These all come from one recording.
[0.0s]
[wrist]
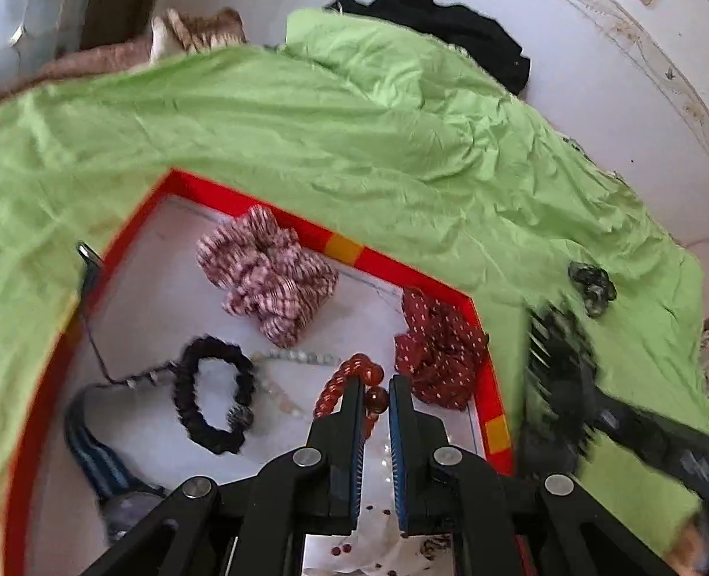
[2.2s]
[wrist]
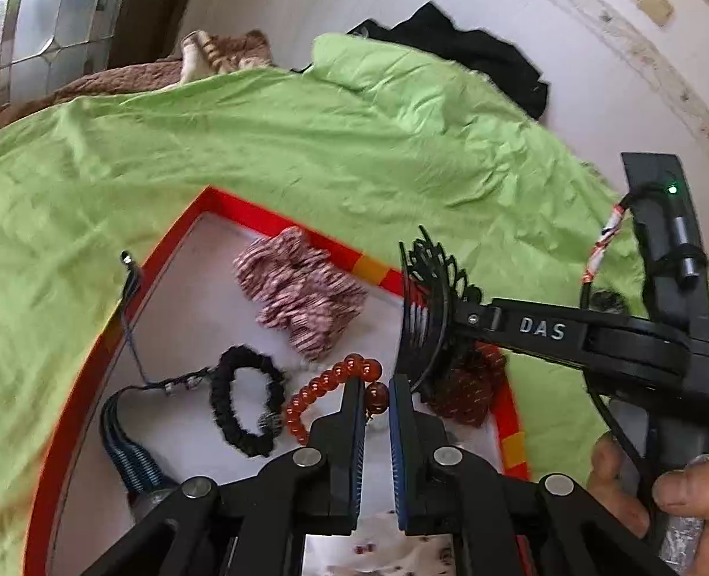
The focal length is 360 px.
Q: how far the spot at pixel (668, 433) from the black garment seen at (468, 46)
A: 71.3 cm
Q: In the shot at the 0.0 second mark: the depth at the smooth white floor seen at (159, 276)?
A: 19.0 cm
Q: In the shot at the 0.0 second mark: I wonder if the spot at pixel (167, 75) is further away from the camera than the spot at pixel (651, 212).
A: no
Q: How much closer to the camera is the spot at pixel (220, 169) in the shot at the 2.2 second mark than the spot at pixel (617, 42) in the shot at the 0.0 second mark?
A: 22.3 cm
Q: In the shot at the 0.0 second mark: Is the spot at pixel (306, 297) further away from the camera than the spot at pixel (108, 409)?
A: yes
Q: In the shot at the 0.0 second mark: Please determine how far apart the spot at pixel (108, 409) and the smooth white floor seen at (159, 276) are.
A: 8.5 cm
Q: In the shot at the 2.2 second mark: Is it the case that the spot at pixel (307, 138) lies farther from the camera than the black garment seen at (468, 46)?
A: no
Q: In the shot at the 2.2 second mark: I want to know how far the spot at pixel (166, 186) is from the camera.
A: 24.5 cm
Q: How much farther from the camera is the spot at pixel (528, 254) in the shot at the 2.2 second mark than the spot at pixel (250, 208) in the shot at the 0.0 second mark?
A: 28.5 cm
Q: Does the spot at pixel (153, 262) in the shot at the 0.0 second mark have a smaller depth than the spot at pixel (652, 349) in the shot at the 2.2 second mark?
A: no
